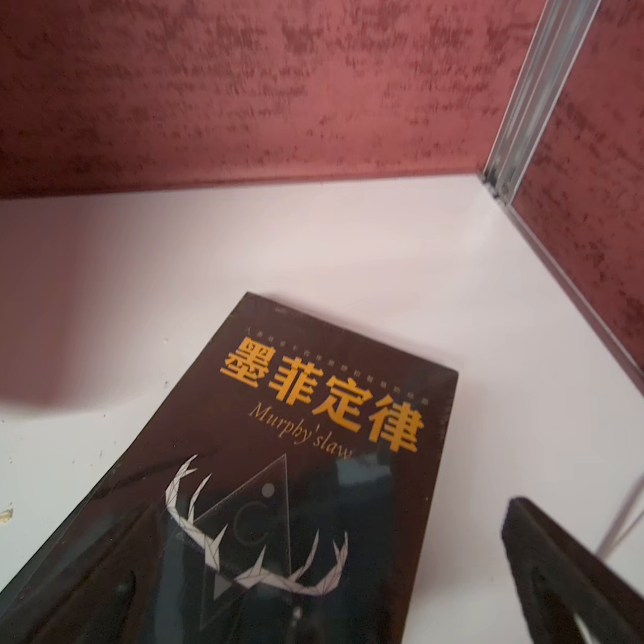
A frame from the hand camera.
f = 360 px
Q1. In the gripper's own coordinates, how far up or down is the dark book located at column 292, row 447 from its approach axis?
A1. down by 4.9 cm

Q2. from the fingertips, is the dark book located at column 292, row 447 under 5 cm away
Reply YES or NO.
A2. NO

